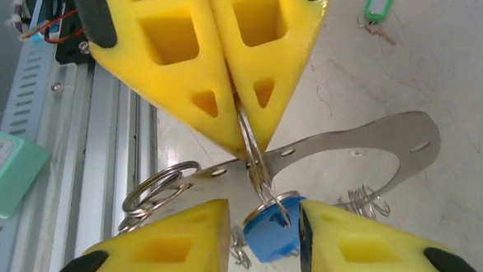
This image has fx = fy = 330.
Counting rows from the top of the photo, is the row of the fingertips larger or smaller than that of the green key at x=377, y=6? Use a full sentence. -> The row number is larger for the fingertips.
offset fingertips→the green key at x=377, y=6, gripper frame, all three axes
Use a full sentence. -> In the tool frame, the green key at x=377, y=6 is offset from the fingertips by 11.7 cm right, 0.8 cm up and 26.7 cm forward.
